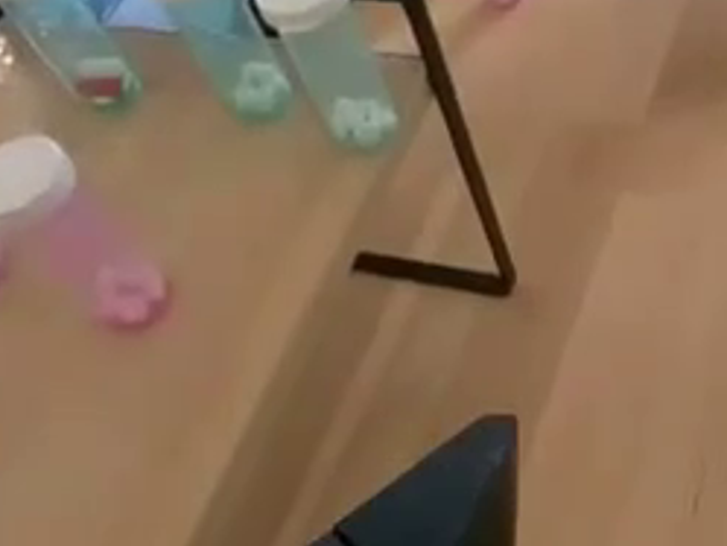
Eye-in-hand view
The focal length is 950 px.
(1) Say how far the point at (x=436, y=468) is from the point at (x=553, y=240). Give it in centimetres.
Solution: Roughly 38.6 cm in a straight line.
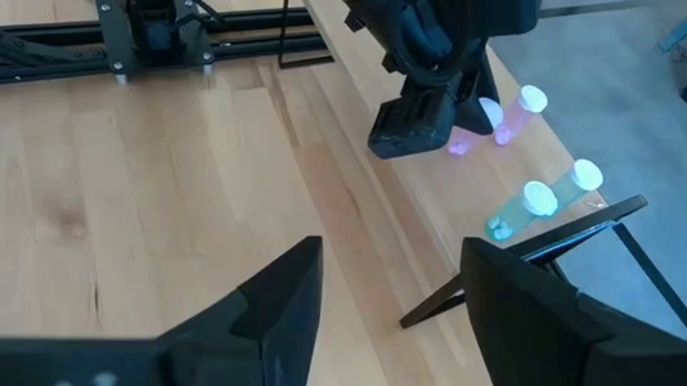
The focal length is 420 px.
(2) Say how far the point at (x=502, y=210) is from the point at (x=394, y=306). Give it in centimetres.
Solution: Roughly 17.5 cm in a straight line.
